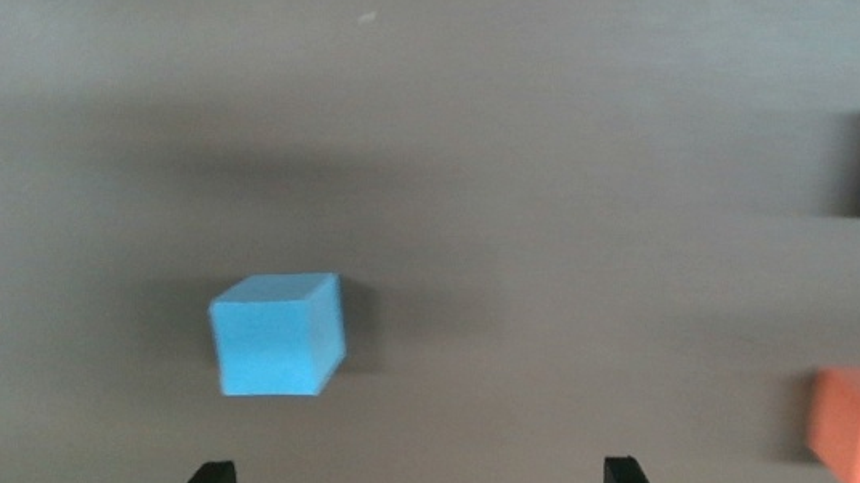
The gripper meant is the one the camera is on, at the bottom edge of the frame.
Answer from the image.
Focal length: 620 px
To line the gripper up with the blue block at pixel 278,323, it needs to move 94 mm to the left.
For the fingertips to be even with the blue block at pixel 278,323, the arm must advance 194 mm.
